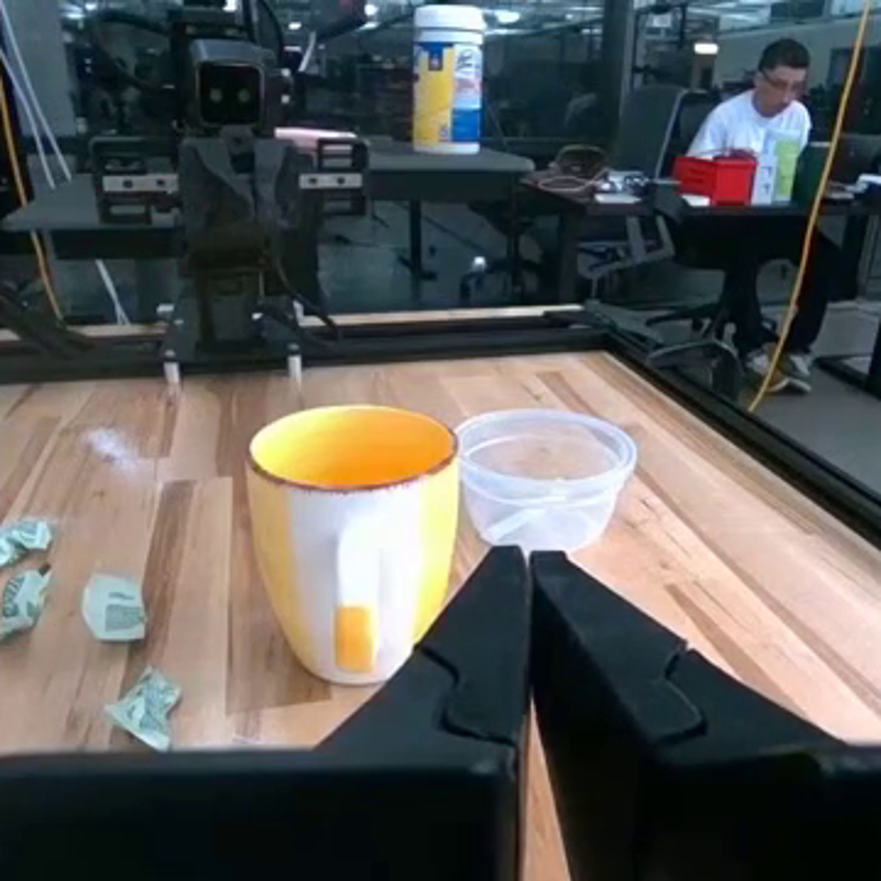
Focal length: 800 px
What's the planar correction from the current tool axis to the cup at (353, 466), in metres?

To line the gripper up with the cup at (353, 466) in its own frame, it should move 0.059 meters to the left and 0.076 meters down.

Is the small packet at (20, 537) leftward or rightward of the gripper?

That's left.

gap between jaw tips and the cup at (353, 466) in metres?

My estimate: 0.245 meters.

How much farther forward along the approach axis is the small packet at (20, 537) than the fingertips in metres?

About 0.296 meters, forward only.

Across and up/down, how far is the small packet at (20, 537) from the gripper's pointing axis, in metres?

The gripper should go 0.257 meters to the left and 0.148 meters down.

